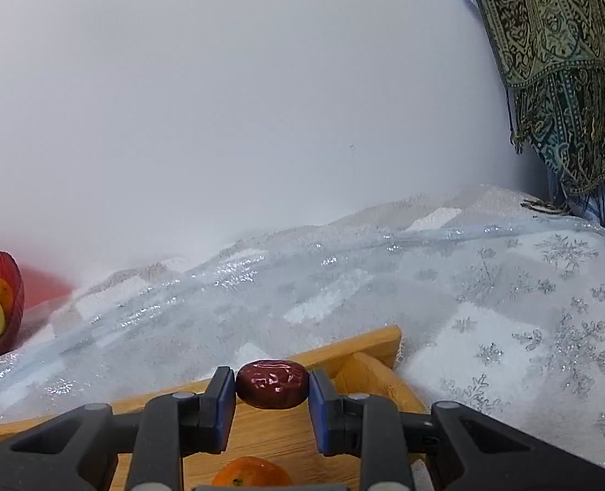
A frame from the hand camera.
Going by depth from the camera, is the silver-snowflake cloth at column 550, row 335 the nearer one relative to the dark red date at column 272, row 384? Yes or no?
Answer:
no
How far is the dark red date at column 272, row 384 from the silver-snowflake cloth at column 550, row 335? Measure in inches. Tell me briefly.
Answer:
Estimated: 7.7 in.
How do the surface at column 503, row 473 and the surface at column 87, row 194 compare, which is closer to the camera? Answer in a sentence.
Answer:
The closer one is the surface at column 503, row 473.
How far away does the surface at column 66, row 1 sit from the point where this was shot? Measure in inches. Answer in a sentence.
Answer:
The depth is 15.5 in.
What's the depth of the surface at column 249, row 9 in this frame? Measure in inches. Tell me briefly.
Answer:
17.2 in, roughly.
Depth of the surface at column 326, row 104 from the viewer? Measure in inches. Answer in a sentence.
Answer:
I'd say 19.6 in.
